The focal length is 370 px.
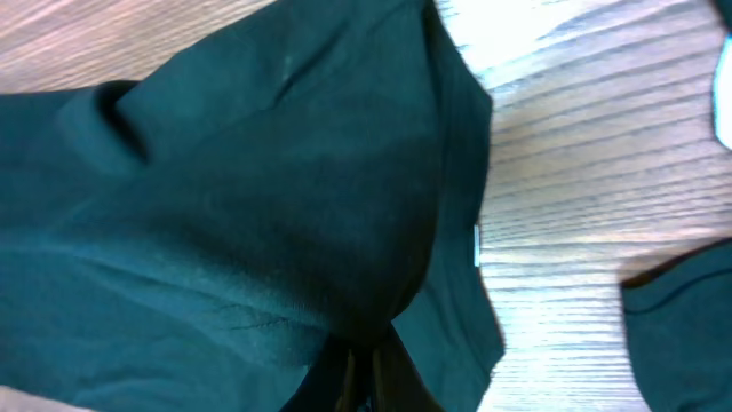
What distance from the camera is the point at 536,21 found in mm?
186

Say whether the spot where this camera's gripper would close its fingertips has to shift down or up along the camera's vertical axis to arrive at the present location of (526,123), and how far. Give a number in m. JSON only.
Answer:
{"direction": "up", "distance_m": 0.079}

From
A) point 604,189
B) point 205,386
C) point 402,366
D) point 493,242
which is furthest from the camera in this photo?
point 205,386

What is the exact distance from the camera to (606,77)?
185 mm

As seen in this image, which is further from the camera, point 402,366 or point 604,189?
point 604,189

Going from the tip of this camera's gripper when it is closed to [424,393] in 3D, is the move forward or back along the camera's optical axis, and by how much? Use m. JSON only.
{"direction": "back", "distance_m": 0.036}

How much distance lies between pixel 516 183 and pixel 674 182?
3.01 inches

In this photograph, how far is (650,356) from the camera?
213 millimetres

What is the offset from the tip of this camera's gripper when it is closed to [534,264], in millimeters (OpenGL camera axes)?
(105, -2, -130)

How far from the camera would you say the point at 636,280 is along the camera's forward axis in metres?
0.210

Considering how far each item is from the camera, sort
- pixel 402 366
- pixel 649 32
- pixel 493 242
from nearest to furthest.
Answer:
pixel 402 366
pixel 649 32
pixel 493 242

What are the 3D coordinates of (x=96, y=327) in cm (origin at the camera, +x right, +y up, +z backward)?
(-26.5, -12.3, -36.6)

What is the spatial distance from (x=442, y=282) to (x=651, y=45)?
0.165 meters

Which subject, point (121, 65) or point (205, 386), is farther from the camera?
point (205, 386)

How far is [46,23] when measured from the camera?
0.274m

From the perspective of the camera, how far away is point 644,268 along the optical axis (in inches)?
8.15

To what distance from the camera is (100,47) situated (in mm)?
266

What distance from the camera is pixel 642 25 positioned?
0.573 feet

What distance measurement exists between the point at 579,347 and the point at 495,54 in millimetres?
186

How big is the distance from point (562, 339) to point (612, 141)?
0.126 m

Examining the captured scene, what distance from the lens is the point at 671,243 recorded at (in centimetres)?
19.9

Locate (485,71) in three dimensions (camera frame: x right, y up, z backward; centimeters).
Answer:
(6.7, 7.2, -20.0)

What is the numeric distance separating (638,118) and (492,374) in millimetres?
183

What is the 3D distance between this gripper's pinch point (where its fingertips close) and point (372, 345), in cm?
1.8

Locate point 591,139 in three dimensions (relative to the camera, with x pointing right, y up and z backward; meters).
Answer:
(0.122, 0.035, -0.195)

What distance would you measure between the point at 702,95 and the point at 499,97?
0.303 ft

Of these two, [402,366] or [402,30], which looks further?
[402,30]
